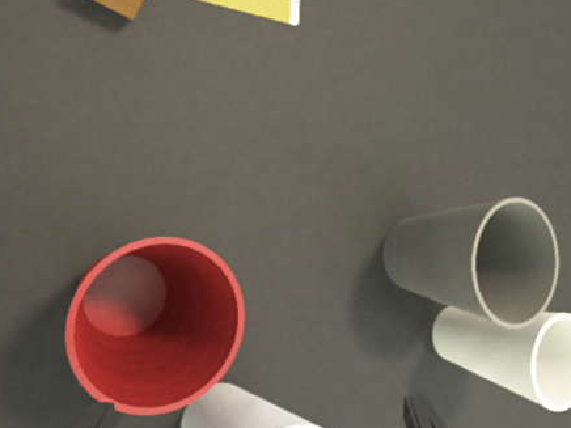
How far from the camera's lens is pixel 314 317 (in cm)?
37.5

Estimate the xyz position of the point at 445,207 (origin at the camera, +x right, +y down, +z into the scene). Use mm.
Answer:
(145, -6, 439)

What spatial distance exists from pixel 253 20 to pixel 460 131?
21.8 centimetres

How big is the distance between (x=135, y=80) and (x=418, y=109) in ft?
0.79

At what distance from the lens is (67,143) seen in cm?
29.7

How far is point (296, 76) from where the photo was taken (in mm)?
370

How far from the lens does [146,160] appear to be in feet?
1.04

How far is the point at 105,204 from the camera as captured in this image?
0.31 metres

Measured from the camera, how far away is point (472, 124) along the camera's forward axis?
45.5cm

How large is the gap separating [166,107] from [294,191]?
10.9 cm

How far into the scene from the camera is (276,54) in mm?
362

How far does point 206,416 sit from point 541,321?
0.783 ft

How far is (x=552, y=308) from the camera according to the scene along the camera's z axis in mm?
506

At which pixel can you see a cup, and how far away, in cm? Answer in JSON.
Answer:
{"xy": [155, 325], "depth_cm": 31.1}

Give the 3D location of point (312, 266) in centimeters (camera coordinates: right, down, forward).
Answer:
(2.1, 4.0, 37.4)
